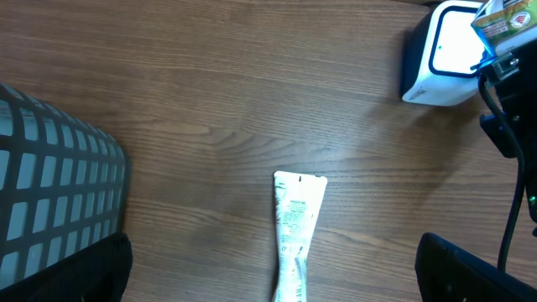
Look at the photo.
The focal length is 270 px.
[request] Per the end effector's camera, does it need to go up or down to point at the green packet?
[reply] Looks like up.
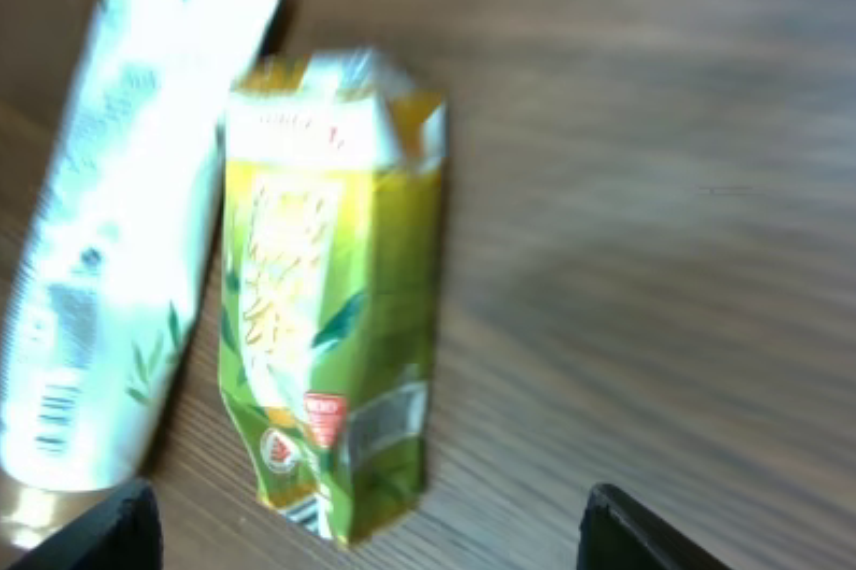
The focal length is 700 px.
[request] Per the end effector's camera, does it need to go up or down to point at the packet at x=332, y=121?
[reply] Looks like up.
